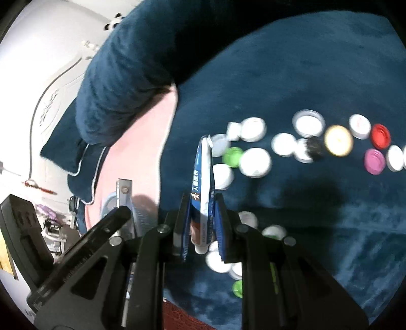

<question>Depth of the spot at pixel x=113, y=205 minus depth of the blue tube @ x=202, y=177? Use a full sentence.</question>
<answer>The spot at pixel x=113, y=205 sits deeper in the scene than the blue tube @ x=202, y=177, by 23.3 cm.</answer>
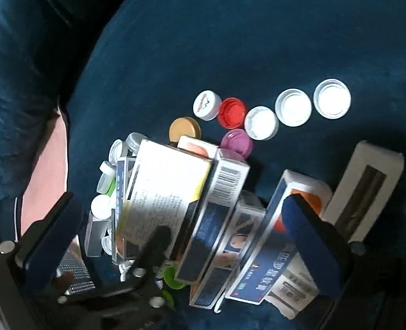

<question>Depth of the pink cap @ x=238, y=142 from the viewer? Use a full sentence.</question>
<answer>The pink cap @ x=238, y=142 sits 22.5 cm from the camera.</answer>
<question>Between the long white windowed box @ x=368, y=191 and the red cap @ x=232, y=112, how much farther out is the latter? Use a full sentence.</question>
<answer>Compared with the long white windowed box @ x=368, y=191, the red cap @ x=232, y=112 is farther from the lens by 10.6 cm.</answer>
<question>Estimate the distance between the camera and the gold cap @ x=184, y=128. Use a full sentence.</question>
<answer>Judging by eye, the gold cap @ x=184, y=128 is 25.9 cm from the camera.</answer>
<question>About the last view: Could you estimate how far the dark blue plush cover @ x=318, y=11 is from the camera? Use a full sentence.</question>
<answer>The dark blue plush cover @ x=318, y=11 has a depth from the camera of 18.3 cm.</answer>
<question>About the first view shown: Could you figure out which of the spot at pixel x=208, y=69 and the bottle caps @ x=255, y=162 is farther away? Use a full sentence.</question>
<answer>Looking at the spot at pixel x=208, y=69 and the bottle caps @ x=255, y=162, the one further back is the spot at pixel x=208, y=69.</answer>
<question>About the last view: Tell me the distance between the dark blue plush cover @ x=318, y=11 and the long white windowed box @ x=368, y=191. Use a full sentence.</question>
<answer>Measured point to point, the dark blue plush cover @ x=318, y=11 and the long white windowed box @ x=368, y=191 are 17.6 cm apart.</answer>
